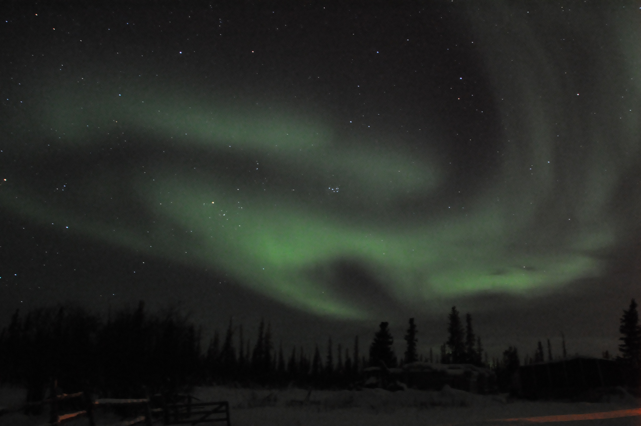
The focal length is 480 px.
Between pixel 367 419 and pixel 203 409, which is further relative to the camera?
pixel 203 409

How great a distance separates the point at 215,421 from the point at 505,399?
2452 cm

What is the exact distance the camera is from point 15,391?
1591 inches

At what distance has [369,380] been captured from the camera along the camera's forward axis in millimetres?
48500

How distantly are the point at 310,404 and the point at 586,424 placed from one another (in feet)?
64.5

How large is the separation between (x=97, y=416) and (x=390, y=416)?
1671 cm

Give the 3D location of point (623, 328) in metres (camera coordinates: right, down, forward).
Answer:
(47.50, 18.14, 74.69)

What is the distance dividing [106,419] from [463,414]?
19.1m

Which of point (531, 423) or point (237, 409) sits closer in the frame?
point (531, 423)

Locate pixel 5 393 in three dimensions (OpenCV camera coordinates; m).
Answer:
(-25.38, 14.57, 38.41)

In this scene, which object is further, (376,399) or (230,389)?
(230,389)

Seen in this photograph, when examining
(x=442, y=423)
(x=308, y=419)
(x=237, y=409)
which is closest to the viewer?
(x=442, y=423)

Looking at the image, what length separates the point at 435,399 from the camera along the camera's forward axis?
29.3 meters

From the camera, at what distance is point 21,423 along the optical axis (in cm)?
2575

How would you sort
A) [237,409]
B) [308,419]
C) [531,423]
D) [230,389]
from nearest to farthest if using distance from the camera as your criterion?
[531,423]
[308,419]
[237,409]
[230,389]

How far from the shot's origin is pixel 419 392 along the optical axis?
31844 mm

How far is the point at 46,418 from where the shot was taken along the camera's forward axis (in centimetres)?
2672

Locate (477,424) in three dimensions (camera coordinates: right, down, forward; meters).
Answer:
(5.07, 6.81, 15.34)

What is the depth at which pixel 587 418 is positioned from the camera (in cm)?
1714

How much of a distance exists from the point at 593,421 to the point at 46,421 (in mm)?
26627

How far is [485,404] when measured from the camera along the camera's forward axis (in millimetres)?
27750

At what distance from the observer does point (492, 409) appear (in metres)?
24.6

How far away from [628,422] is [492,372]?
34.6 meters
